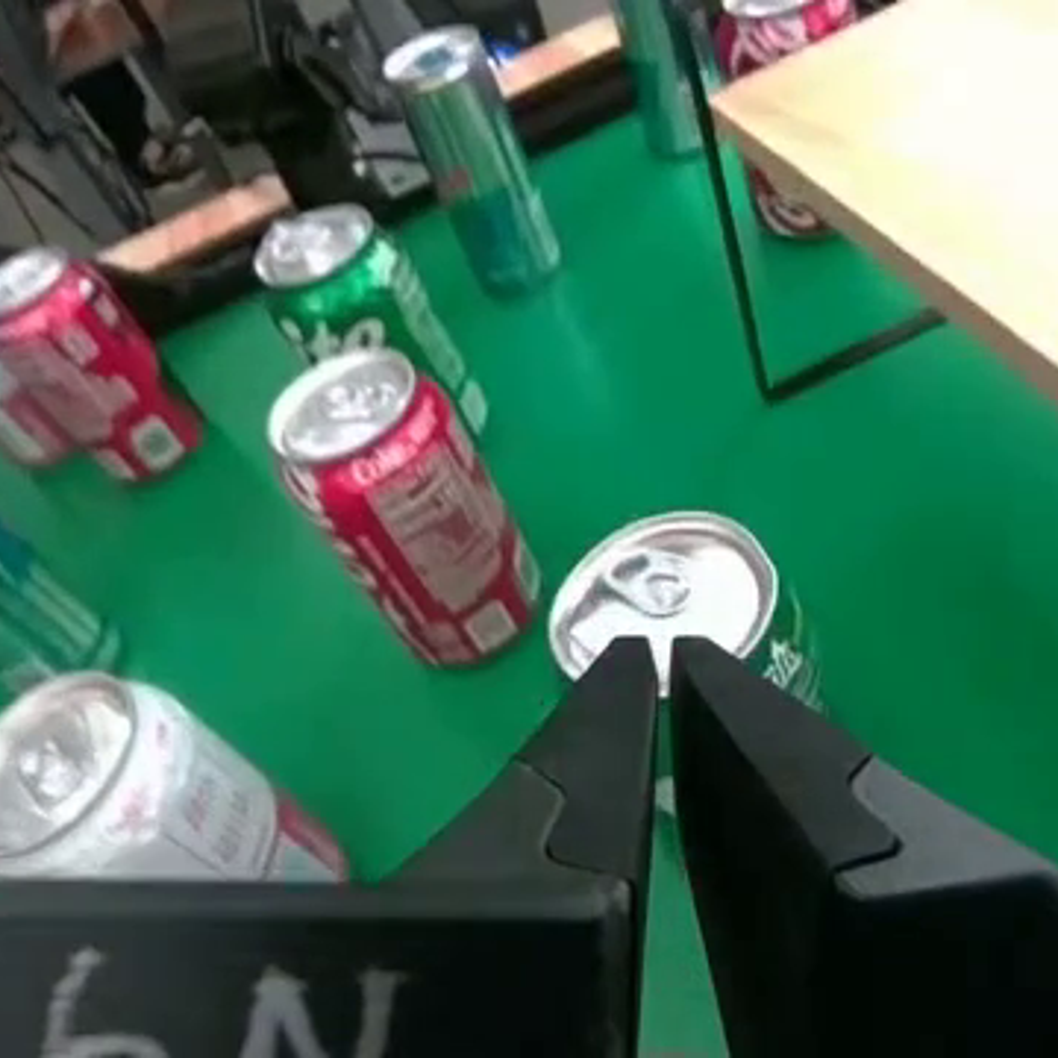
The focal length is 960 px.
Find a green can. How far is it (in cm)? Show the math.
Location: (333, 265)
Edges: (310, 363), (426, 299)
Span in pixels = √((426 - 310)² + (363 - 299)²) = 132 px
Physical span ≈ 5.7 cm
Depth = focal length · physical span / span in pixels = 960 · 5.7 / 132 = 41.5 cm
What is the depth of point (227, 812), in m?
0.276
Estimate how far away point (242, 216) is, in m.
0.736
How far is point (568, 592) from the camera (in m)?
0.238
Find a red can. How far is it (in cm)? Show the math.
Location: (66, 336)
Edges: (43, 402), (136, 325)
Span in pixels = √((136 - 43)² + (402 - 325)²) = 121 px
Physical span ≈ 6.1 cm
Depth = focal length · physical span / span in pixels = 960 · 6.1 / 121 = 48.4 cm
